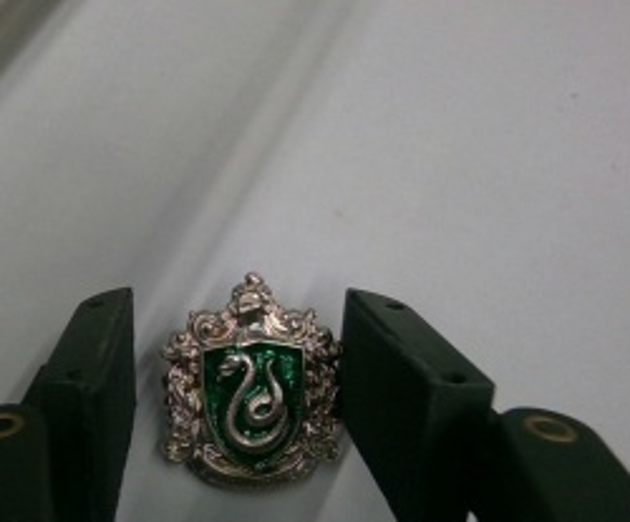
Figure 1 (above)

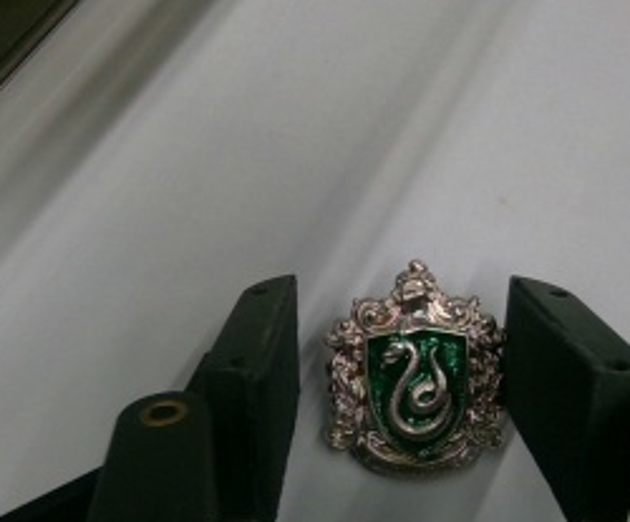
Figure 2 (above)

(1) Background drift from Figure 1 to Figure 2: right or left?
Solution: right
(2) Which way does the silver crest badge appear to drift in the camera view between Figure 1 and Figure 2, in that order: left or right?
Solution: right
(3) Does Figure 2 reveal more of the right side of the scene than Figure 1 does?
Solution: no
